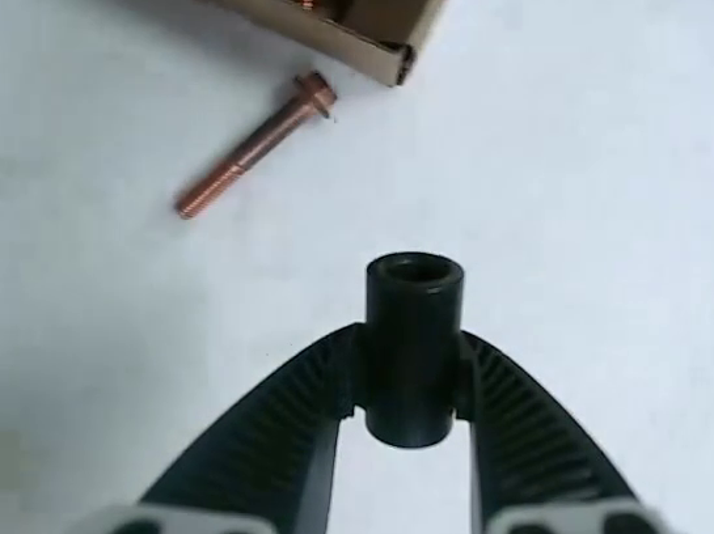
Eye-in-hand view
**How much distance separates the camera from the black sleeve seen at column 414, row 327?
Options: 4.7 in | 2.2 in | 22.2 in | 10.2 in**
4.7 in

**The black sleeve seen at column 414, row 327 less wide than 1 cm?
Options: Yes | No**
No

